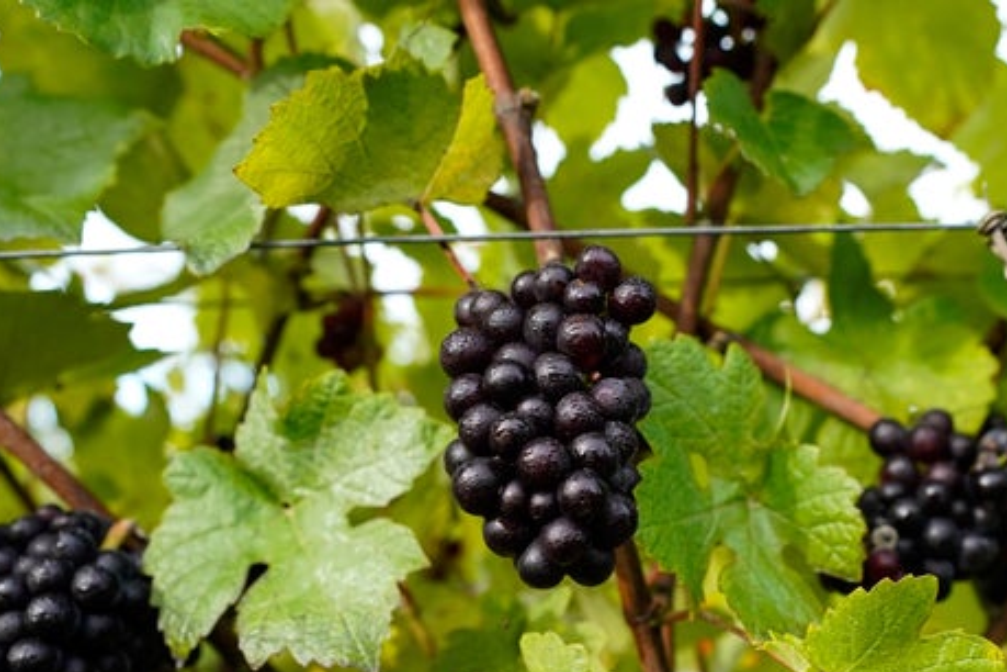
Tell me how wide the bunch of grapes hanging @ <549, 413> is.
2.4 in
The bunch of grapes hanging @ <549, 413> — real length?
4.0 in
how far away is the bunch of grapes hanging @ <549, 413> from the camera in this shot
24.3 in
